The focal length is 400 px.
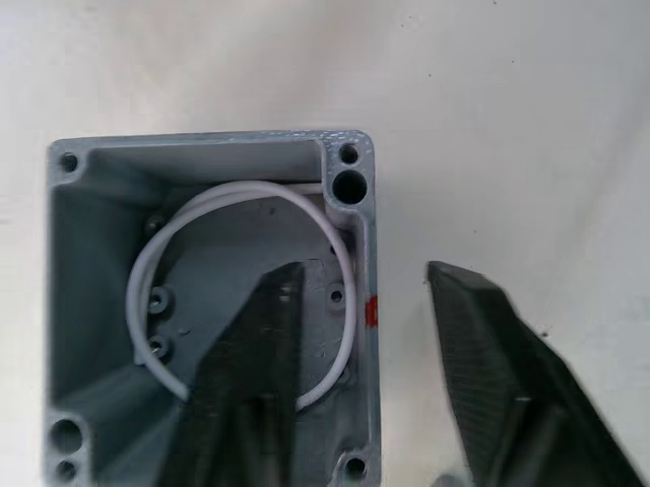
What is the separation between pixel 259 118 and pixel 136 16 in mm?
50

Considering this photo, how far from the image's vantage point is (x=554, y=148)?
11.7cm

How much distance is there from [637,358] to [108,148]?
14.8 centimetres

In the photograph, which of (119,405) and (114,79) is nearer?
(119,405)

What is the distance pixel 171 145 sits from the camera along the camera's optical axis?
0.078m

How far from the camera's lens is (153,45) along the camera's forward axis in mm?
122

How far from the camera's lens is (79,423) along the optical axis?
0.261 ft

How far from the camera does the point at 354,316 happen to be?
0.315ft

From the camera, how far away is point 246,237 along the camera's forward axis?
0.366 feet

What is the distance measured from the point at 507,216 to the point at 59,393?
11.9cm

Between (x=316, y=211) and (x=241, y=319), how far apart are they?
0.036m

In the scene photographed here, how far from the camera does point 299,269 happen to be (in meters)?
0.095

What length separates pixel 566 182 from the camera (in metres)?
0.117

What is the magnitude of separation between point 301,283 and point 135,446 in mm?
55

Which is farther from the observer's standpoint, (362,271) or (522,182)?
(522,182)

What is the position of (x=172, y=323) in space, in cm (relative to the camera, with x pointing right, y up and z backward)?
(-4.2, -2.3, -11.1)

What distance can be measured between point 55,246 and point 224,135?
4.2 cm

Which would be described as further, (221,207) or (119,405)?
(221,207)

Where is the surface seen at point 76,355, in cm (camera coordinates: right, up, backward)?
(-5.4, -2.5, -8.6)

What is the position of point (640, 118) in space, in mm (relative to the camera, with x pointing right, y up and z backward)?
(95, 37, -118)

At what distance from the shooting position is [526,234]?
0.116 m
